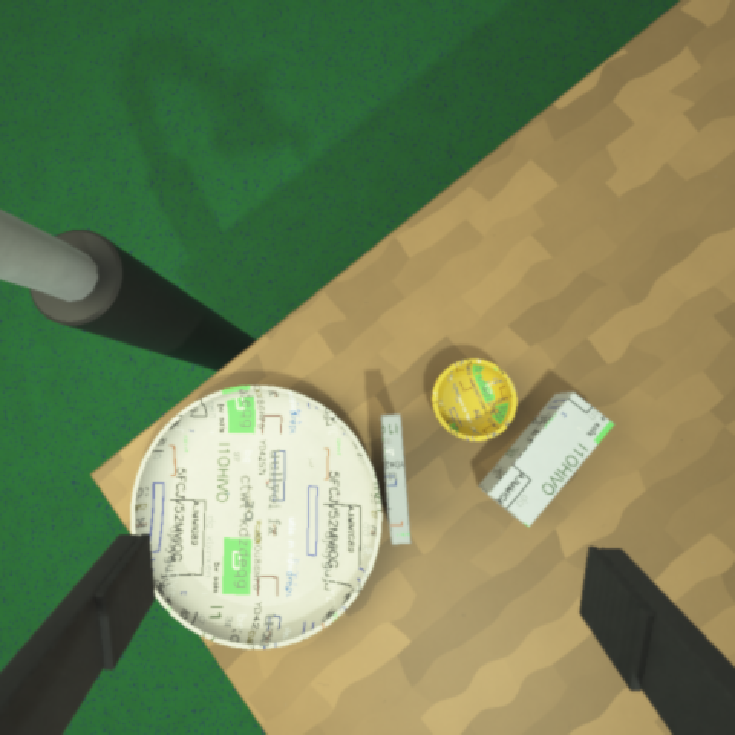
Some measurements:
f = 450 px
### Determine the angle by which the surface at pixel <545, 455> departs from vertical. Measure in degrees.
About 90°.

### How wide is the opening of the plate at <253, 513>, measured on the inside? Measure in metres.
About 0.201 meters.

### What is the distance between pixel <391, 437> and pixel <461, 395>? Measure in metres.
About 0.094 meters.

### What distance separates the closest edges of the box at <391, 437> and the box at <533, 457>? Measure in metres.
About 0.063 meters.

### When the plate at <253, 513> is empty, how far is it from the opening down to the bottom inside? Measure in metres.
About 0.020 meters.

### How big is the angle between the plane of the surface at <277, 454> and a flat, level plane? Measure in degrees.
About 0°.

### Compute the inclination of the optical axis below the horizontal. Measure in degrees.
About 84°.

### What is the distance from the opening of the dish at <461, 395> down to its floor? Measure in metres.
About 0.023 meters.

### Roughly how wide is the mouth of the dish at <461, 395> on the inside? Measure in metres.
About 0.059 meters.

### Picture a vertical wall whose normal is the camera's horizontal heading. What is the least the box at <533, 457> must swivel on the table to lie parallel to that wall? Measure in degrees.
About 50°.

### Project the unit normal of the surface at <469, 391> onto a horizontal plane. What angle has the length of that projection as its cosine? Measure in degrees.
About 90°.

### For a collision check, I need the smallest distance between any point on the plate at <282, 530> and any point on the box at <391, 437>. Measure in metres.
About 0.005 meters.

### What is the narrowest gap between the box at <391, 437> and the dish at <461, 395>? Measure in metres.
About 0.030 meters.

